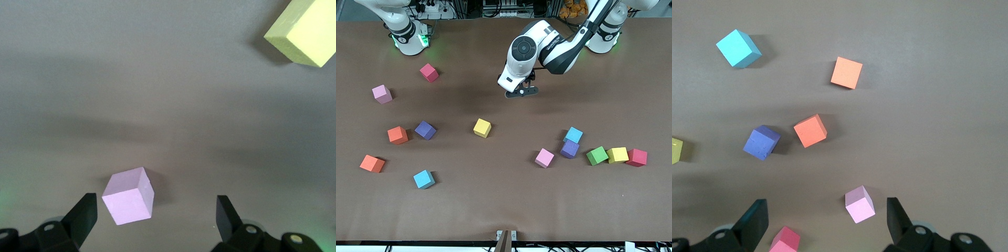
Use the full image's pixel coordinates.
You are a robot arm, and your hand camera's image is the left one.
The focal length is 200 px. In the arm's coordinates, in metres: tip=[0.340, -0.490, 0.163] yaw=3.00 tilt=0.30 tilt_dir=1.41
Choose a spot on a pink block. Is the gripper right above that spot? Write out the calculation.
Pink block: pixel (129, 195)
Where the gripper would land: (163, 126)
Gap right in the image ≈ -0.052 m
Gap up in the image ≈ -0.085 m
Image right, in the arm's axes = (cos(yaw), sin(yaw)) = (cos(3.00), sin(3.00)) = (-0.990, 0.141)
Image up, in the arm's axes = (-sin(yaw), cos(yaw)) = (-0.141, -0.990)
Move = gap right × image right + gap up × image up = -0.052 × (-0.990, 0.141) + (-0.085) × (-0.141, -0.990) = (0.063, 0.077) m
New position = tip + move = (0.340, -0.490) + (0.063, 0.077) = (0.403, -0.413) m
Distance to move = √(0.063² + 0.077²) = 0.099 m
Lined up (within 0.02 m)? 0.099 ≥ 0.02, so no
